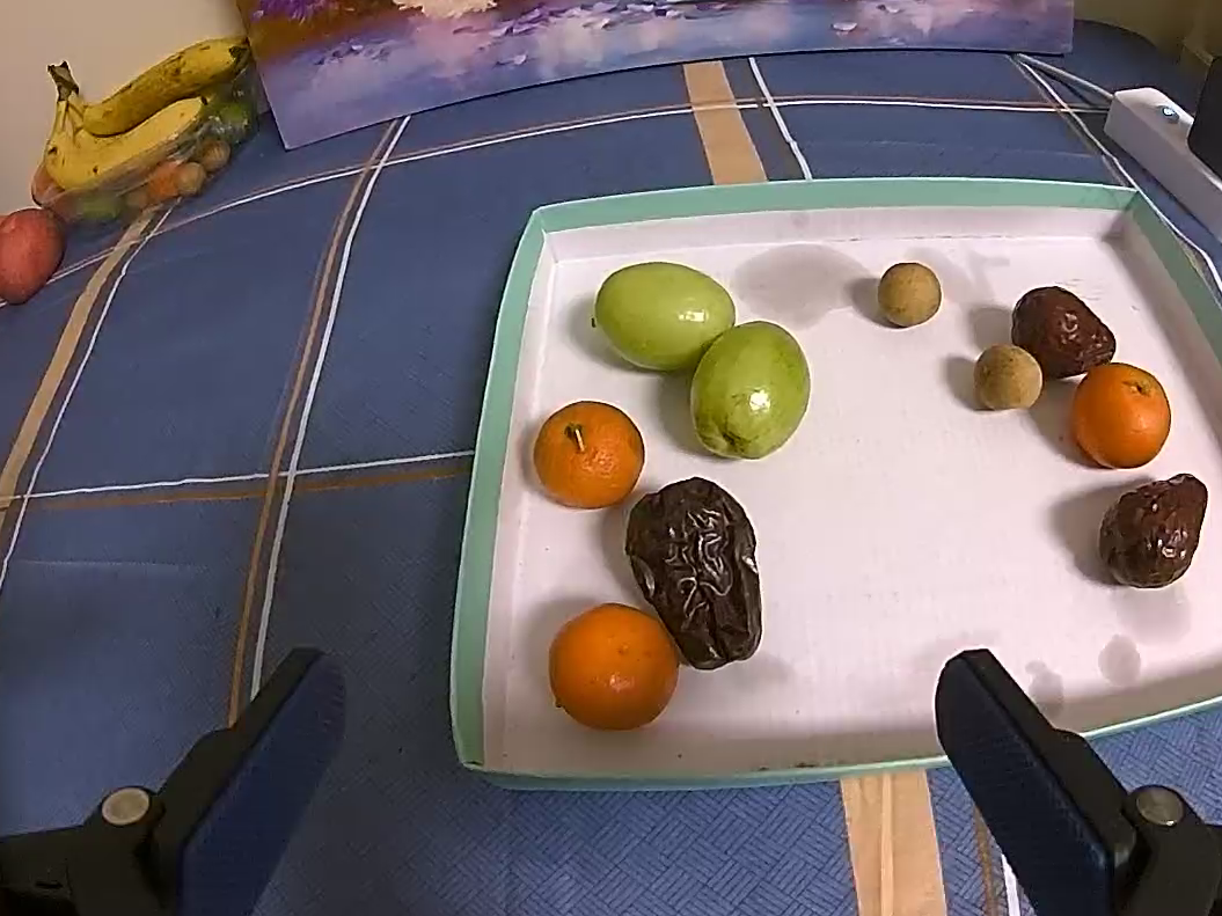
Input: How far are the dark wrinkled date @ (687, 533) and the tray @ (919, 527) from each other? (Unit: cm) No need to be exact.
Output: 8 centimeters or so.
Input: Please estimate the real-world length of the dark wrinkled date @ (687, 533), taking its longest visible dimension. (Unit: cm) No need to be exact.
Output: That's around 5 centimeters.
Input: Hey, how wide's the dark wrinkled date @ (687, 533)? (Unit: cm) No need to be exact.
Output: Approximately 3 centimeters.
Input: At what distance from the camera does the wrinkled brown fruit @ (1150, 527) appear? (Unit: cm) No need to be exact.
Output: Its depth is about 17 centimeters.
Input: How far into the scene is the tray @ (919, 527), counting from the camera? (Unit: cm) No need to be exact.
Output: The depth is 22 centimeters.
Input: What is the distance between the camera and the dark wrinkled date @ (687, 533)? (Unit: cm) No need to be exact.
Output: Looks like 20 centimeters.
